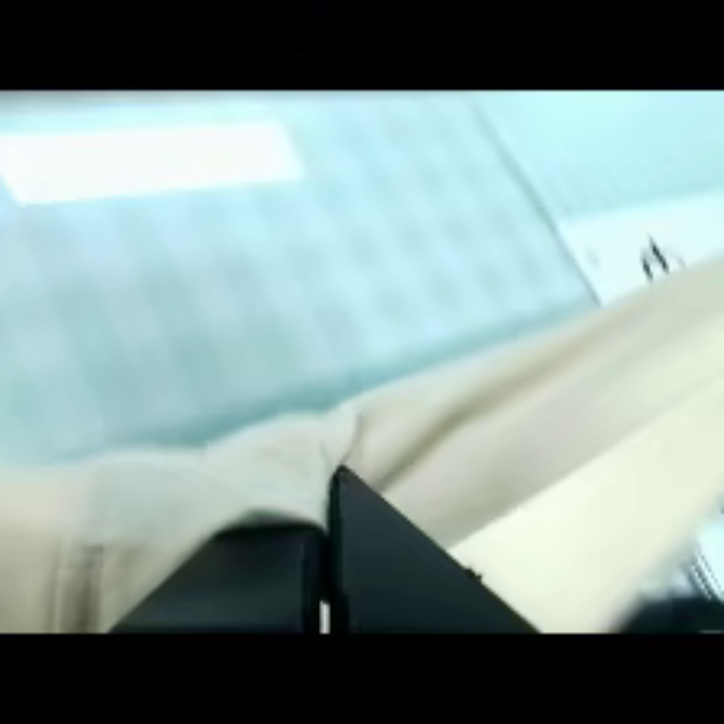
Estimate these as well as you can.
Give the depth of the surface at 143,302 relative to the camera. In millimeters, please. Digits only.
631
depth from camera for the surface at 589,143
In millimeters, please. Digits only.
1086
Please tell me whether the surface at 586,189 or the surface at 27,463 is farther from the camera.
surface at 586,189
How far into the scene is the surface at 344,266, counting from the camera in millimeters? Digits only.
756
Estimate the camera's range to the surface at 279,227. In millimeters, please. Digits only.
737
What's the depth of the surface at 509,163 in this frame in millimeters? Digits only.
967
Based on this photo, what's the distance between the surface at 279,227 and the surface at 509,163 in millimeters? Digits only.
374
